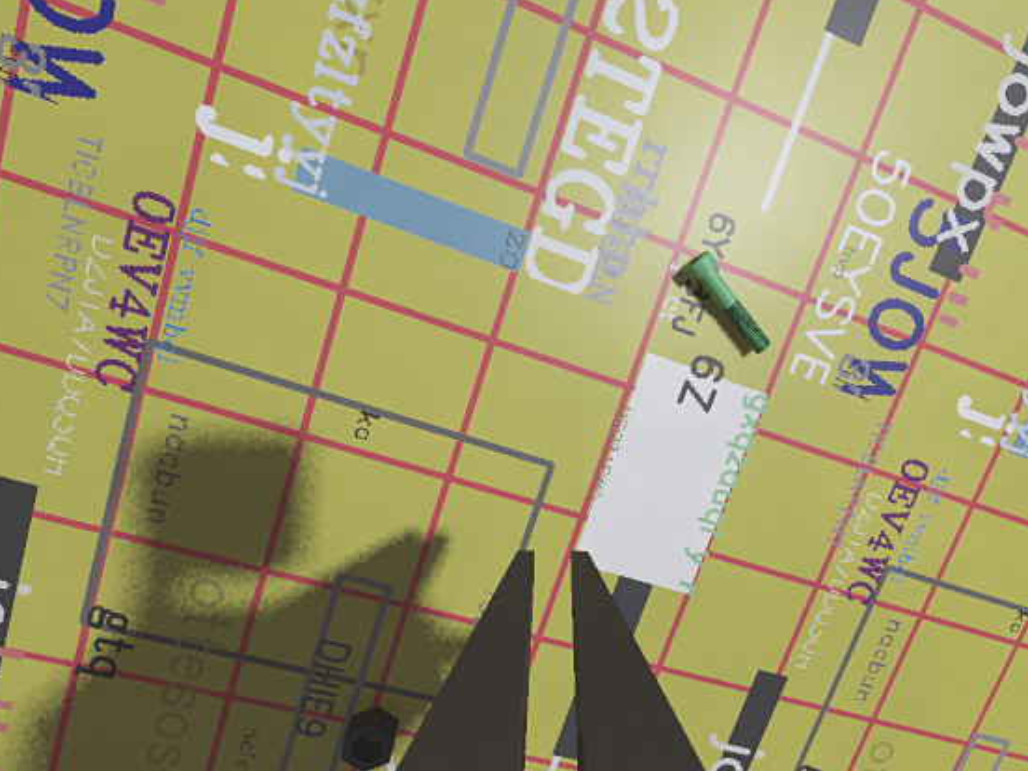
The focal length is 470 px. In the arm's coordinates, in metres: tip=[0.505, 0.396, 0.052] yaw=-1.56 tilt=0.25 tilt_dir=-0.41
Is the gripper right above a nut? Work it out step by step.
Nut: at (369, 749)
Where the gripper would land: (531, 465)
Offset right in the image ~ -0.056 m
Offset up in the image ~ -0.099 m
Image right, in the arm's axes = (cos(yaw), sin(yaw)) = (cos(-1.56), sin(-1.56)) = (0.011, -1.000)
Image up, in the arm's axes = (-sin(yaw), cos(yaw)) = (1.000, 0.011)
Move = offset right * image right + offset up * image up = -0.056 * (0.011, -1.000) + (-0.099) * (1.000, 0.011) = (-0.100, 0.055) m
Goal = tip + move = (0.505, 0.396) + (-0.100, 0.055) = (0.405, 0.451) m
Length of the move = sqrt((-0.100)**2 + 0.055**2) = 0.114 m
Lined up (within 0.02 m)? 0.114 >= 0.02, so no
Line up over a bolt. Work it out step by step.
Bolt: at (727, 300)
Where the gripper would land: (531, 465)
Offset right in the image ~ 0.062 m
Offset up in the image ~ 0.054 m
Image right, in the arm's axes = (cos(yaw), sin(yaw)) = (cos(-1.56), sin(-1.56)) = (0.011, -1.000)
Image up, in the arm's axes = (-sin(yaw), cos(yaw)) = (1.000, 0.011)
Move = offset right * image right + offset up * image up = 0.062 * (0.011, -1.000) + 0.054 * (1.000, 0.011) = (0.055, -0.061) m
Goal = tip + move = (0.505, 0.396) + (0.055, -0.061) = (0.560, 0.335) m
Length of the move = sqrt(0.055**2 + (-0.061)**2) = 0.082 m
Lined up before the move (within 0.02 m)? 0.082 >= 0.02, so no
